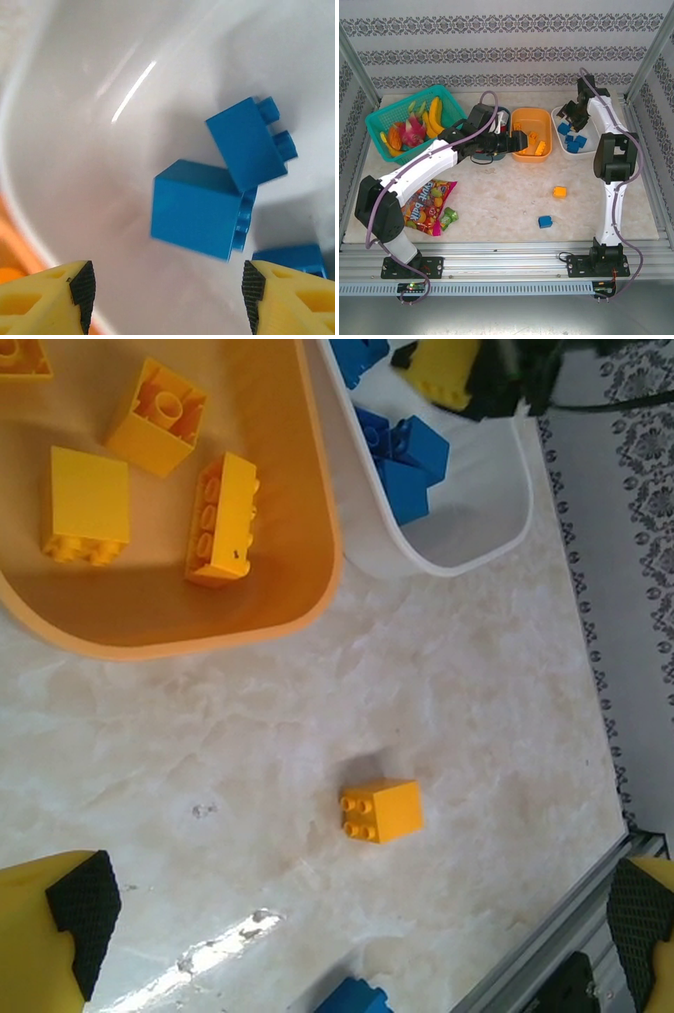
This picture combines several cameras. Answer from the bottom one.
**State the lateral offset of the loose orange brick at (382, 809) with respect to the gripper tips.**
Just about 0.012 metres to the right.

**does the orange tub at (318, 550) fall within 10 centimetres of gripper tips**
nope

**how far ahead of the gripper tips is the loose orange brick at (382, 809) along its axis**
Estimated 0.198 metres.

